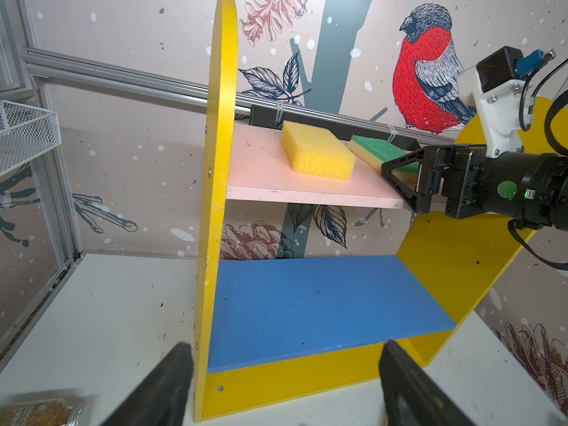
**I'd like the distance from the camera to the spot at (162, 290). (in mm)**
Roughly 608 mm from the viewpoint.

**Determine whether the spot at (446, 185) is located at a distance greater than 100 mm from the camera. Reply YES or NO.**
YES.

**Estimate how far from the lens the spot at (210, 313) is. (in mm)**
294 mm from the camera.

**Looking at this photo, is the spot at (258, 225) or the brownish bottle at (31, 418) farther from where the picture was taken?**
That would be the spot at (258, 225).

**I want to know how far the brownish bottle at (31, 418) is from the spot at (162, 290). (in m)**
It's about 0.280 m.

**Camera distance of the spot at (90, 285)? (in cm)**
It's about 57.8 cm away.

